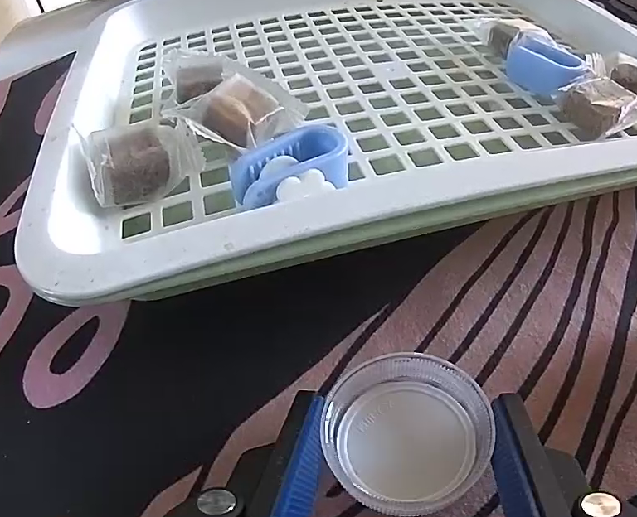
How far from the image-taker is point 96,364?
0.149 meters

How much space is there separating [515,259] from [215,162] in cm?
11.9

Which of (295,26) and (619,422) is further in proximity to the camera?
(295,26)

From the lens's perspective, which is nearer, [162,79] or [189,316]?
[189,316]

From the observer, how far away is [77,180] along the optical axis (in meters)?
0.171

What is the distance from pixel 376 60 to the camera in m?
0.255

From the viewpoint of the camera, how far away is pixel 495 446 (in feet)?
0.335

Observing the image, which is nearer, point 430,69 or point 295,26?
point 430,69

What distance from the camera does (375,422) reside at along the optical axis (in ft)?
0.393

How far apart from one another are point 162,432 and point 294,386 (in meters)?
0.040

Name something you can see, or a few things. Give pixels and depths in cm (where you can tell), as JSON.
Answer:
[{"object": "clear lid", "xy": [407, 446]}, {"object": "table", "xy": [12, 383], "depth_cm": 14.4}, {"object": "tray", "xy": [70, 250], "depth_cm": 14.1}]

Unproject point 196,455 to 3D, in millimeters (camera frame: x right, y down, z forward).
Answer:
(-34, 52, 128)

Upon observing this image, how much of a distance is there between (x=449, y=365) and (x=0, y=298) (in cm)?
16.4

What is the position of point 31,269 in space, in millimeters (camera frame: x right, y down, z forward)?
(-83, 2, 130)

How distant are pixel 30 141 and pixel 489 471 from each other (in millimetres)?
269

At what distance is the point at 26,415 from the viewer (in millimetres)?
137

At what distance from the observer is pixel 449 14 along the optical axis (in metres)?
0.304

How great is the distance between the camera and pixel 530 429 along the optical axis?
0.092 metres
